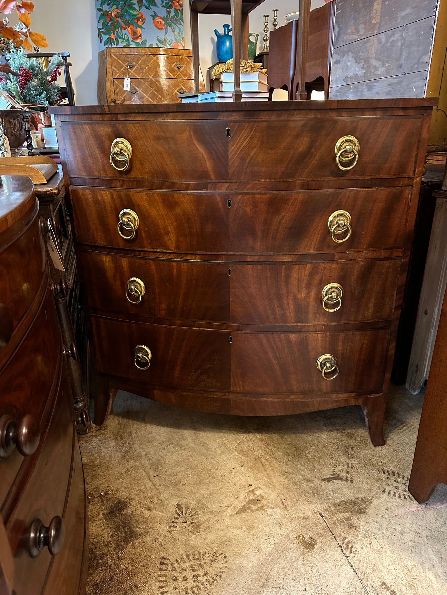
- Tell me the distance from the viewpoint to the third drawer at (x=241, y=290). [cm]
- About 152.5 cm.
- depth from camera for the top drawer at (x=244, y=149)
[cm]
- I'd say 138.7 cm.
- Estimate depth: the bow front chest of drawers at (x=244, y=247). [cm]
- It's roughly 147.9 cm from the lens.
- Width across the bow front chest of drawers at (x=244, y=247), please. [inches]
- Close to 36.6 in.
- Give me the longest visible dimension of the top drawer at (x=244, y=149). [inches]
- Maybe 36.0 in.
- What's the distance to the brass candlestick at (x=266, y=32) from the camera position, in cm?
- 397.1 cm.
